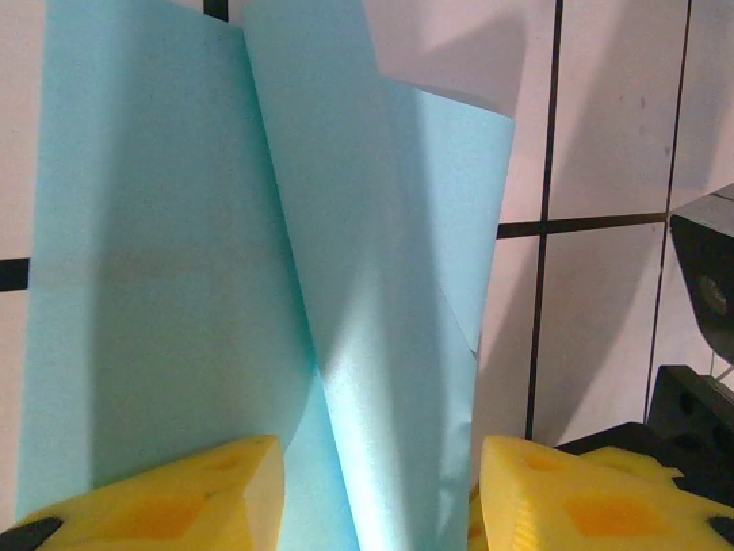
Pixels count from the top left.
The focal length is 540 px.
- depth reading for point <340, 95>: 85mm
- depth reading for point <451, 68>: 115mm
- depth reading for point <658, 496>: 69mm
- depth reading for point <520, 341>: 152mm
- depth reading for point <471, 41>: 118mm
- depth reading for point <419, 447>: 117mm
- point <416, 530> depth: 119mm
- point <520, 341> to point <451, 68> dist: 78mm
